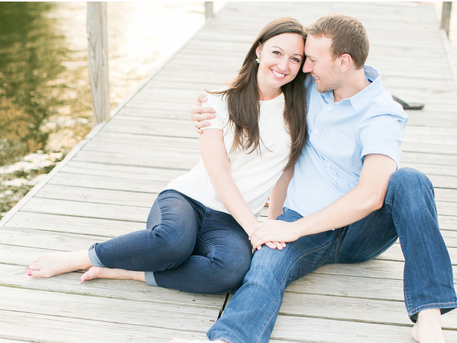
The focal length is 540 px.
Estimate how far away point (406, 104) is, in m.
3.63
